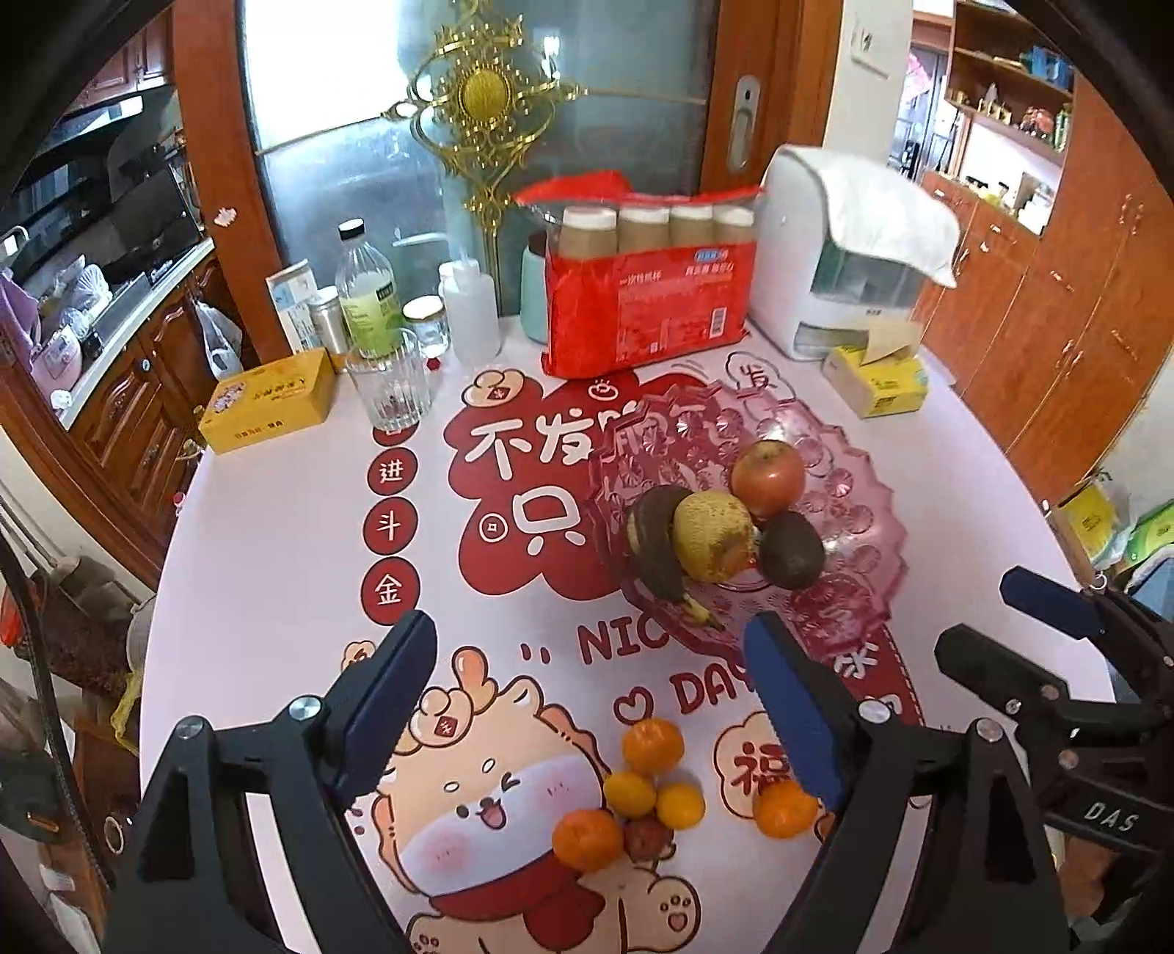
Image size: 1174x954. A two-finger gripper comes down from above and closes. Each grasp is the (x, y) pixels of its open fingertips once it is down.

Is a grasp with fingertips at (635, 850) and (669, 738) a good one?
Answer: No

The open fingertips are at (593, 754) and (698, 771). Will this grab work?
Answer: Yes

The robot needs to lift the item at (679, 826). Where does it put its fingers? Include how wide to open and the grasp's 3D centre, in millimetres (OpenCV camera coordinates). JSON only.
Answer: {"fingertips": [[588, 776], [697, 840]], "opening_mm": 90, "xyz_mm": [40, 209, 248]}

